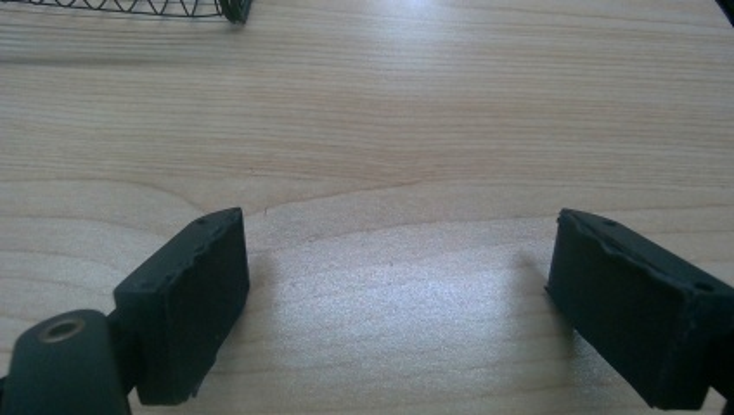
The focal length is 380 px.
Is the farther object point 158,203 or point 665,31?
point 665,31

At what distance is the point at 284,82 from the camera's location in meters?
0.138

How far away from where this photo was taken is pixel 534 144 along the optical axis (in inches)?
4.90

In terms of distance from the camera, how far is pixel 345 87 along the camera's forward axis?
13.7 cm

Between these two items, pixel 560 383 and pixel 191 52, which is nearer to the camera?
pixel 560 383

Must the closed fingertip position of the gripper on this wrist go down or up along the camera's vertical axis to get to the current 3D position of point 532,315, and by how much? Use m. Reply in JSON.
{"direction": "down", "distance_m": 0.022}

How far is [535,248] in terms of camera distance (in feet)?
0.353

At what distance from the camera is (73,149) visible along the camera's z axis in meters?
0.123

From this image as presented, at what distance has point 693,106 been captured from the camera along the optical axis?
0.437 ft

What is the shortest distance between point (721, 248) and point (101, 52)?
221 millimetres

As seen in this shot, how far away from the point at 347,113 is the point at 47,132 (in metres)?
0.101

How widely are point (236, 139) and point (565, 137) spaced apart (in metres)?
0.110

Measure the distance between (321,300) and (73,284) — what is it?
0.067 metres

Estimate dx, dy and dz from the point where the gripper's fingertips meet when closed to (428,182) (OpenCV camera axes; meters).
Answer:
(0.011, -0.014, 0.005)

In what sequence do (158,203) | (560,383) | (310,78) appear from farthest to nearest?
1. (310,78)
2. (158,203)
3. (560,383)

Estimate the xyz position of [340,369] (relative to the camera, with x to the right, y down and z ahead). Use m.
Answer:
(-0.006, 0.040, 0.092)

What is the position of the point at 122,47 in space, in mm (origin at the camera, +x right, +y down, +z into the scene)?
(-96, -63, 147)

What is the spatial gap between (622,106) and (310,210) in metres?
0.116

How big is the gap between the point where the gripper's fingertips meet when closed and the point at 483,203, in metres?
0.028

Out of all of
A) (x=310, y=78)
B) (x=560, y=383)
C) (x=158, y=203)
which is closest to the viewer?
(x=560, y=383)

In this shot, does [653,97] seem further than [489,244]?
Yes

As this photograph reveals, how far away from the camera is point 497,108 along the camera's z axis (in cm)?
13.2

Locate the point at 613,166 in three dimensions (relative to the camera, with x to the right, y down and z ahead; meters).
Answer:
(0.080, -0.013, 0.120)

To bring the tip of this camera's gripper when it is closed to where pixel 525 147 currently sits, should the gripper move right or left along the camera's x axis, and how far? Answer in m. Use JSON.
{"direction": "right", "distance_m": 0.044}

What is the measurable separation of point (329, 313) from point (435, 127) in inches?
2.79

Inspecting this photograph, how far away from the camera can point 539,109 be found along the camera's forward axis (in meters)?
0.132

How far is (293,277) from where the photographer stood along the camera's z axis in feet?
0.338
